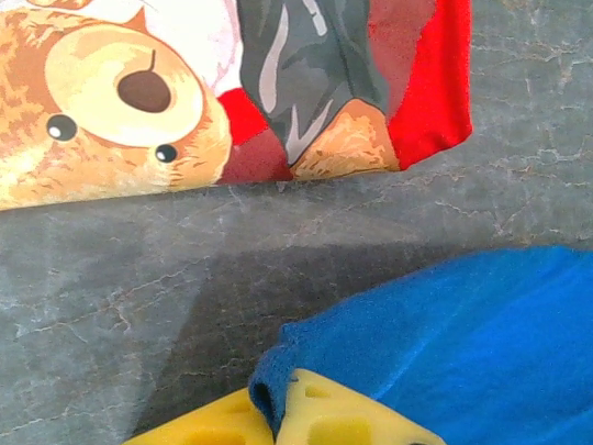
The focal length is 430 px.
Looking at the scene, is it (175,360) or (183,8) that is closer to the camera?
(183,8)

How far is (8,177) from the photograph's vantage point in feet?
0.511

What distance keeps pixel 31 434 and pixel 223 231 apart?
13.4 centimetres

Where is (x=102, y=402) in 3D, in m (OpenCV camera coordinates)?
(-0.096, 0.089, 0.205)

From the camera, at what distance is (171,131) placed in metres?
0.165

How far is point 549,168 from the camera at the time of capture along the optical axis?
0.332 metres

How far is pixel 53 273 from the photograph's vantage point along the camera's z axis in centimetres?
19.8

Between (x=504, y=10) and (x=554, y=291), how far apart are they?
20.0cm

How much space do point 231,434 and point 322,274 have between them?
18.8cm

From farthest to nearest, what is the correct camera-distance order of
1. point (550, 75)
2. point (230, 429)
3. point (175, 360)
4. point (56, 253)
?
point (550, 75) > point (175, 360) > point (56, 253) > point (230, 429)

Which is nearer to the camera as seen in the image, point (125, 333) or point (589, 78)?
point (125, 333)

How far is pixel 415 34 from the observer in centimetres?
18.8

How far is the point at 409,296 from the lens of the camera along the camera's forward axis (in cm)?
24.2

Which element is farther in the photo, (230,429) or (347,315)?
(347,315)

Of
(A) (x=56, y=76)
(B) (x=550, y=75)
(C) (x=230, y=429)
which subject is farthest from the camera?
(B) (x=550, y=75)

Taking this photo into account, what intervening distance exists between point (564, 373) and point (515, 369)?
0.043 metres

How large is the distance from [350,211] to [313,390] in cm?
18.9

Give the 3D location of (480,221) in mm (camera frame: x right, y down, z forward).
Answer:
(126, -1, 304)

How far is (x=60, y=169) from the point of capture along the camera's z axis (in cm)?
16.0

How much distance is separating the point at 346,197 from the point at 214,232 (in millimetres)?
83

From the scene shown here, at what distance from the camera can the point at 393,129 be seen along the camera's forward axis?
19.9 centimetres

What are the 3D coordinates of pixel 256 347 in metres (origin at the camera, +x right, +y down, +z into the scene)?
(-0.022, 0.070, 0.237)

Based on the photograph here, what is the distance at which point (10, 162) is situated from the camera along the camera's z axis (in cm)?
15.3
